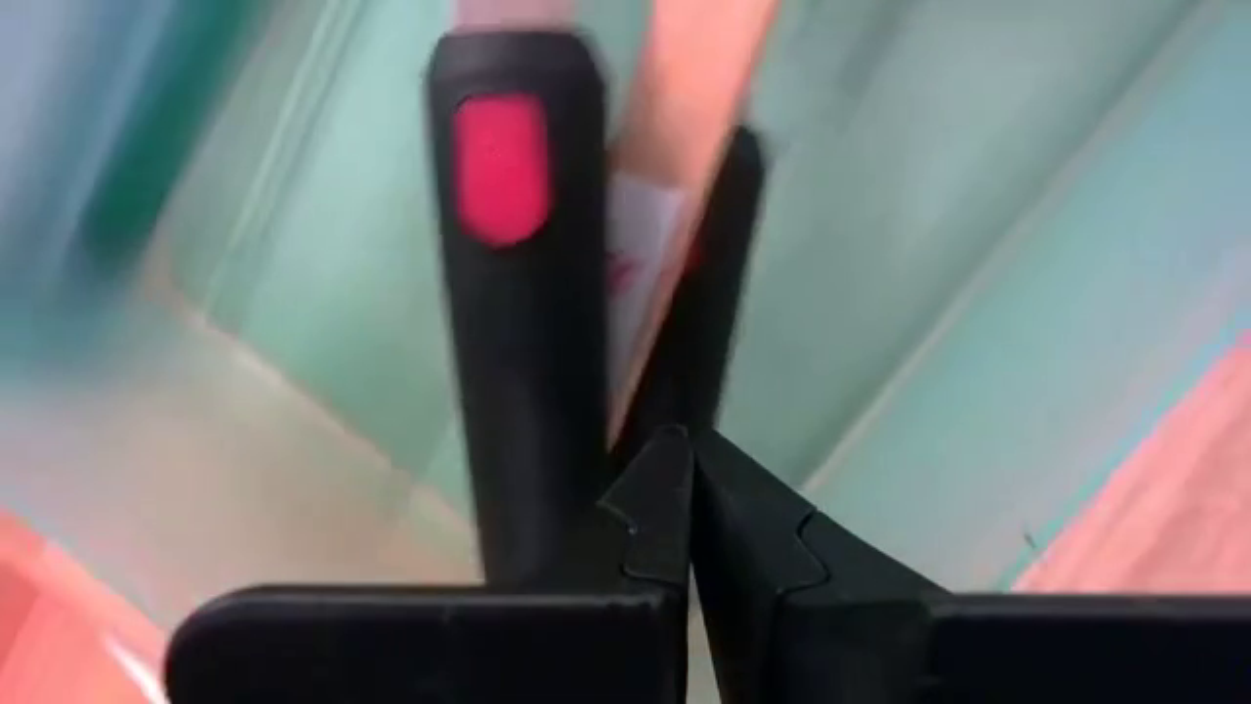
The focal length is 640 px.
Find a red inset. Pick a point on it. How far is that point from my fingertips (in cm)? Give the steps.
Where the fingertips would meet: at (688, 467), depth ≈ 11.0 cm
Red inset: at (497, 126), depth ≈ 8.1 cm
Ahead = object depth - fingertip depth = 8.1 - 11.0 = -2.9 cm
Right of the fingertips ≈ -2.7 cm
Down from the fingertips ≈ -4.9 cm
Distance = sqrt(ahead^2 + right^2 + down^2) = sqrt((-2.9)^2 + (-2.7)^2 + (-4.9)^2) = 6.3 cm
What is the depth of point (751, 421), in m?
0.14
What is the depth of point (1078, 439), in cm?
13.5
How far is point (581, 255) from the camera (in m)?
0.09
